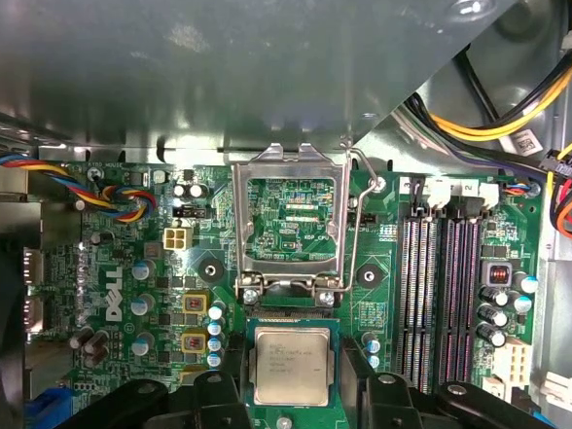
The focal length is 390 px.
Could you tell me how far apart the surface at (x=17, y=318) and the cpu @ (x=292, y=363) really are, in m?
Roughly 0.102 meters.

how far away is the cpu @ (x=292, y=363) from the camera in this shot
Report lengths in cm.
Roughly 15.2 centimeters.

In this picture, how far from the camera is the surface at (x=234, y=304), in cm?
Roughly 18.2 centimeters.

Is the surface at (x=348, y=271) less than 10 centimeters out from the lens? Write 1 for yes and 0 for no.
0

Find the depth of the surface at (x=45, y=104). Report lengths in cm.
Roughly 11.1 centimeters.

